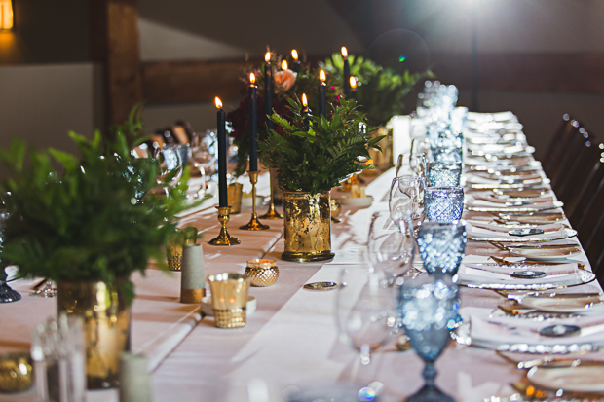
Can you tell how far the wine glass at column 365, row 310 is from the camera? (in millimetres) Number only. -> 1896
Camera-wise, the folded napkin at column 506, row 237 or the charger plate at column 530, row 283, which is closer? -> charger plate
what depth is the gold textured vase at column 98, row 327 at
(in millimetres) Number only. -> 1914
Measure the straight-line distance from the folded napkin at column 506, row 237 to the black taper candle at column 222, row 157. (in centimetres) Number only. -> 83.1
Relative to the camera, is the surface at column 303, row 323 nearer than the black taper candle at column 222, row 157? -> yes
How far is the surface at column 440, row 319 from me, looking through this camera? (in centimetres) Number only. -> 185.0
